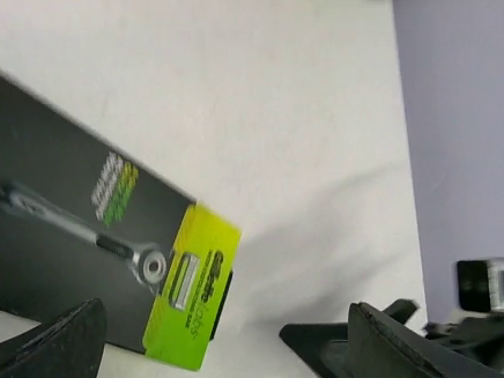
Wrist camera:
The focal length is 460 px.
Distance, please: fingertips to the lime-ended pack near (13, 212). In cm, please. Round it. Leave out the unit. 11
